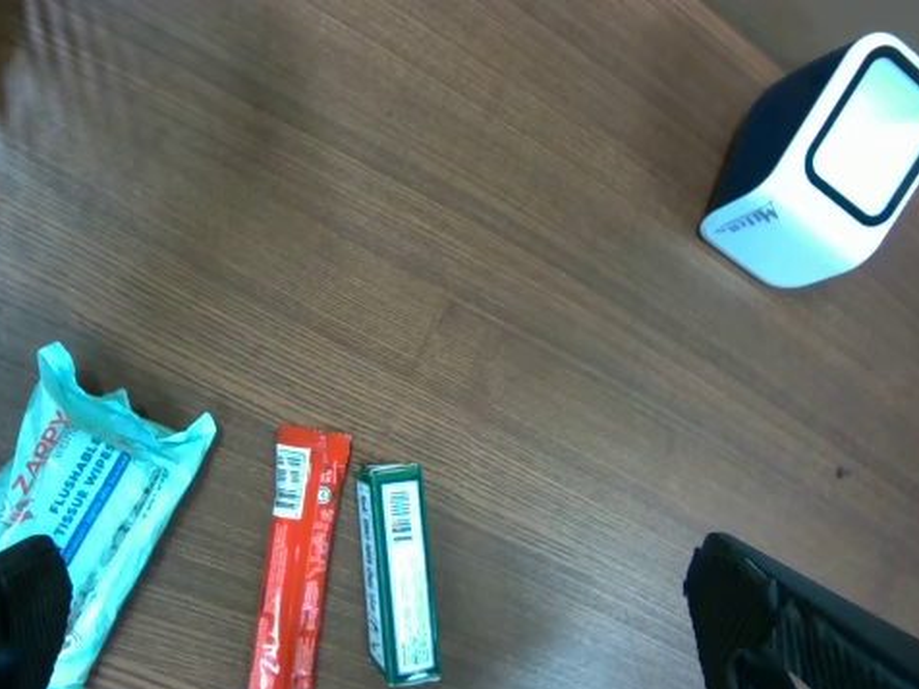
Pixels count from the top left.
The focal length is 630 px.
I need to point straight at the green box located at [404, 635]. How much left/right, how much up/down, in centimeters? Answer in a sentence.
The alignment correction needed for the green box in the tool frame is 1.0 cm to the right and 16.1 cm down.
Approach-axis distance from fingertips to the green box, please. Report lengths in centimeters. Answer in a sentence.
Moving straight along its axis, the tool tip reaches the level of the green box after 11.9 cm.
